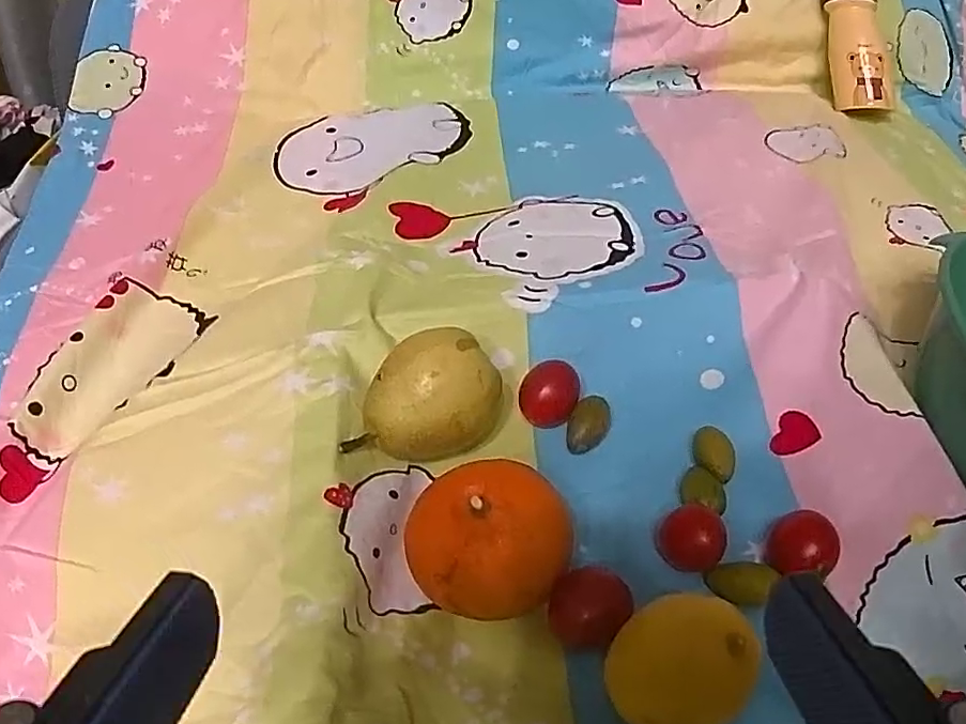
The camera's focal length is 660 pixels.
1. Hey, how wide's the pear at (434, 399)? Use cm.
5.8 cm
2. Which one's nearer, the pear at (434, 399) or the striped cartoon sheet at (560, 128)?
the pear
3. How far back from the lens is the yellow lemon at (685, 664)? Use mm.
190 mm
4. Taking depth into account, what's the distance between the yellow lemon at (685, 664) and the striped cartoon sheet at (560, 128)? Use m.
0.453 m
